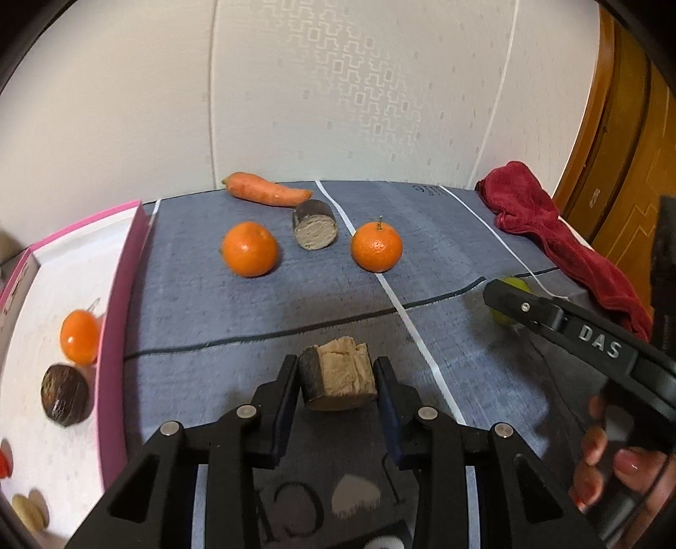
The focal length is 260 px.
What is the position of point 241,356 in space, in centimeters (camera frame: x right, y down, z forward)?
(-5.4, 3.5, 13.9)

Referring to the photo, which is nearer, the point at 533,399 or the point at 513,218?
the point at 533,399

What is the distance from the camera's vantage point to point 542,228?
0.920ft

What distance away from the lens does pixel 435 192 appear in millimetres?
339

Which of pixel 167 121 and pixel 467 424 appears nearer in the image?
pixel 467 424

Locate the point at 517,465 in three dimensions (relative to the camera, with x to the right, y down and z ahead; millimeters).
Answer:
(52, 49, 48)

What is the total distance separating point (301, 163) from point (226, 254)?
18.1 centimetres

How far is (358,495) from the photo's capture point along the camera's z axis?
0.314 feet

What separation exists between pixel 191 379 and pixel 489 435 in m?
0.143

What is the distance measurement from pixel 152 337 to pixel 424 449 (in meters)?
0.161

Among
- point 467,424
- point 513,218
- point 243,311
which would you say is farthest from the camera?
point 513,218

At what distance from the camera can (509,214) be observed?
296 millimetres

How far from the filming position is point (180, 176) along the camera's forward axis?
0.239 meters

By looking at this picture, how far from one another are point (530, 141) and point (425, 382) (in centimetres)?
52.1

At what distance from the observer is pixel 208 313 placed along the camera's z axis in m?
0.154

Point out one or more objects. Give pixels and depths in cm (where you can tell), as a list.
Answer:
- dark round fruit (64, 400)
- carrot (267, 191): 24.0 cm
- blue-grey cloth (203, 295): 16.3 cm
- mandarin (79, 336)
- red towel (557, 240)
- pink-rimmed white box (123, 295): 13.6 cm

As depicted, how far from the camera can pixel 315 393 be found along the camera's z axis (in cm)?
9.4

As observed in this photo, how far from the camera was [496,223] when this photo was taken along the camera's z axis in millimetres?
297
